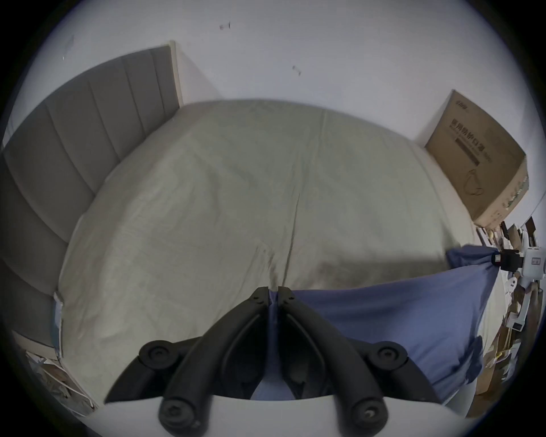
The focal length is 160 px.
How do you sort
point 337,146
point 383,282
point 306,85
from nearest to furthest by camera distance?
point 383,282 → point 337,146 → point 306,85

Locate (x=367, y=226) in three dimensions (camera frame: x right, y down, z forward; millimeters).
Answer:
(179, 13, 273)

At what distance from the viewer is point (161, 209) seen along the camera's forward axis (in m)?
0.259

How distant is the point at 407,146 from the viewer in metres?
0.573

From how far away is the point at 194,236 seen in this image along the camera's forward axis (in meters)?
0.237

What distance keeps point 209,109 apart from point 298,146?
0.471m

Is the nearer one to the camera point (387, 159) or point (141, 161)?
point (141, 161)

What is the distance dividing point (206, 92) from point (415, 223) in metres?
1.001

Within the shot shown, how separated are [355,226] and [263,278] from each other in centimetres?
18.7

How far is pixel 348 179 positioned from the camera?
0.343 m

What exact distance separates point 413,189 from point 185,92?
1082 mm

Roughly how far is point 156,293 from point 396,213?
18.99 inches

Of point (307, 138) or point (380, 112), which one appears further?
point (380, 112)

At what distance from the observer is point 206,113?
525 mm

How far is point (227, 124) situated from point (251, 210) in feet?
1.209

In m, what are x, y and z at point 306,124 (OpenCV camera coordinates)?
(0.117, -0.331, 0.495)

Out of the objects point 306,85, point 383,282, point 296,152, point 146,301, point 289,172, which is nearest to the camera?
point 146,301

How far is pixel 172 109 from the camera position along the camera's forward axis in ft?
1.834

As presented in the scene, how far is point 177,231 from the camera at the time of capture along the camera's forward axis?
0.783 ft

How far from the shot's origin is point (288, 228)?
0.847 ft

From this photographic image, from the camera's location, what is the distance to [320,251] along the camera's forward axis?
0.240 m

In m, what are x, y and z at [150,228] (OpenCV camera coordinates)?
(-0.222, 0.016, 0.236)

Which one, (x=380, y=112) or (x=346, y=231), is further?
(x=380, y=112)
